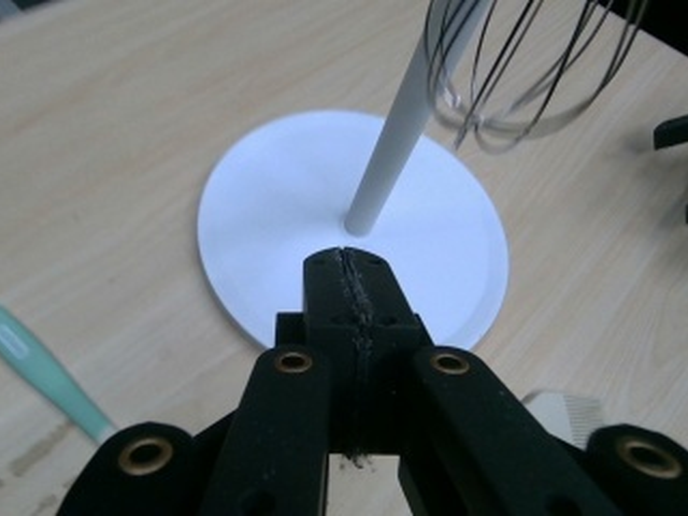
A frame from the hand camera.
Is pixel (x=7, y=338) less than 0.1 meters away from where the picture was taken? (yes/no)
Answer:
No
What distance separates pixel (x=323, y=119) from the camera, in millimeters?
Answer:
About 358 millimeters
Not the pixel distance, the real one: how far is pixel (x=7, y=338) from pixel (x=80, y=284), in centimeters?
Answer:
About 4.8 centimeters
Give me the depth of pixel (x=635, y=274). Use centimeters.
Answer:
About 36.0 centimeters
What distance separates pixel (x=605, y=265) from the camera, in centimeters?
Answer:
About 35.8 centimeters
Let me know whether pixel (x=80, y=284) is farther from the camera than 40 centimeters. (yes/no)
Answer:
No
